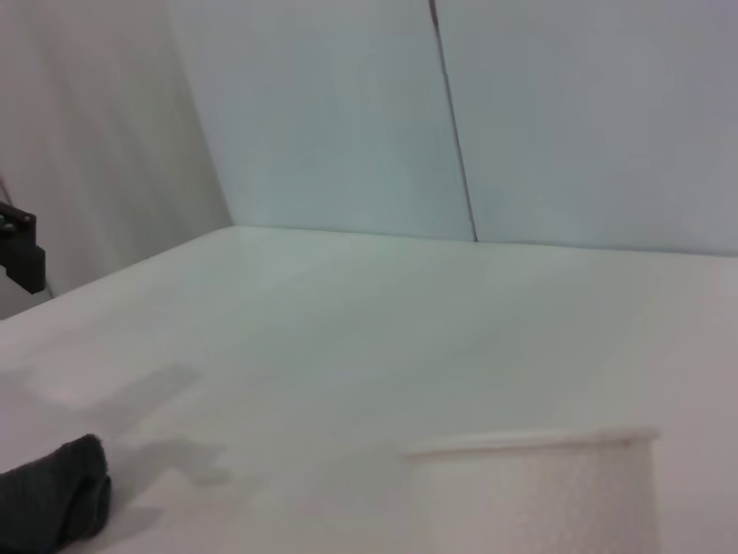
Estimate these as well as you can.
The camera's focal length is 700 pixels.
Is the point at column 399, row 118 less than 0.3 meters away from where the picture was taken?
no
How far away from the viewer does the point at column 449, row 277 sit? No need to be exact.
0.54 meters
How far does the point at column 221, row 38 lie from the point of view of this shot? No need to be exact.
0.73 meters
Find the depth of the point at column 497, row 132. No need to be exact.
0.54 meters
Let me know the depth of the point at column 665, row 240. No need to be exact.
0.48 meters
